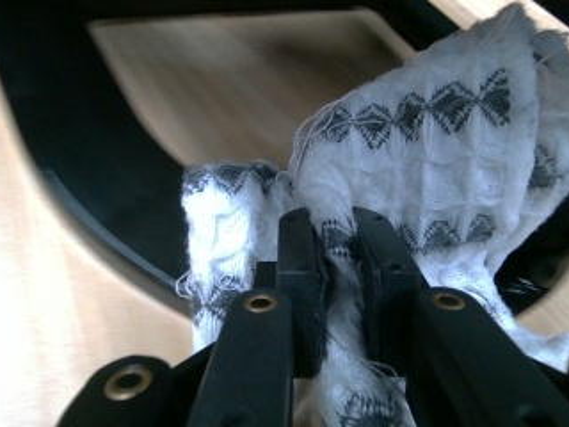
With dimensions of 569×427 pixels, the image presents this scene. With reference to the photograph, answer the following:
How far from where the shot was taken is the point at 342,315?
3.25 inches

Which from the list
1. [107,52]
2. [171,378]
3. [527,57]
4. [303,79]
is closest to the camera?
[171,378]

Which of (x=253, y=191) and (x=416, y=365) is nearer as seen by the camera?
(x=416, y=365)

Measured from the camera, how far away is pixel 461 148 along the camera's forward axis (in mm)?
102

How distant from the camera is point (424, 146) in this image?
0.342 feet

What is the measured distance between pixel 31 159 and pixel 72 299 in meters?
0.053

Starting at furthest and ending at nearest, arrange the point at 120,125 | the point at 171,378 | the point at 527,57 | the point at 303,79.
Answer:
the point at 303,79 → the point at 120,125 → the point at 527,57 → the point at 171,378

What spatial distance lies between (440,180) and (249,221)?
0.175ft

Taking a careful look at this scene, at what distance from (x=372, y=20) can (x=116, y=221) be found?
0.223 meters

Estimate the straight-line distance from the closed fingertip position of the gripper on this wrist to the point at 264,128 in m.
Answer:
0.078

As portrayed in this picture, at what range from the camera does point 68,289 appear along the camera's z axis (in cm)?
11.4

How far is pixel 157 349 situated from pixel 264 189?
0.054 meters

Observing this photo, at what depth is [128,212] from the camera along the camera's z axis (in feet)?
0.421

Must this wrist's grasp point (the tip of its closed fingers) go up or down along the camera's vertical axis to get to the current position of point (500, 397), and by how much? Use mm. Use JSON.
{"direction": "down", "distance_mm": 17}

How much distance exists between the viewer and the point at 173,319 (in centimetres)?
10.2

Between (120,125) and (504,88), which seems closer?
(504,88)

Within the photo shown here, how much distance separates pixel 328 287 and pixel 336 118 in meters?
0.050

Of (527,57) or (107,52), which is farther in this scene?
(107,52)

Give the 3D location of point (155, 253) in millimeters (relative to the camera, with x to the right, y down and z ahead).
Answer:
(-35, 11, 107)

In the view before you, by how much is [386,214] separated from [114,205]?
0.087 metres

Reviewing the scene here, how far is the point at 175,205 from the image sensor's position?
124 millimetres

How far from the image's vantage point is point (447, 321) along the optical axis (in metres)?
0.063

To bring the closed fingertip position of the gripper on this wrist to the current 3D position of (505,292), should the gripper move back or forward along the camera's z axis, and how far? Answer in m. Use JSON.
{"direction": "forward", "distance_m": 0.031}

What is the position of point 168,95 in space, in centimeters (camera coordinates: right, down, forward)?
(-5.1, -5.2, 17.0)

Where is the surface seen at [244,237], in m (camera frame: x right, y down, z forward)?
(-0.010, 0.006, 0.096)

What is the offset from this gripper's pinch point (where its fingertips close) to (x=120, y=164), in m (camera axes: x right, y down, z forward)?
(-0.071, -0.024, 0.027)

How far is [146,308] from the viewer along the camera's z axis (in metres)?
0.116
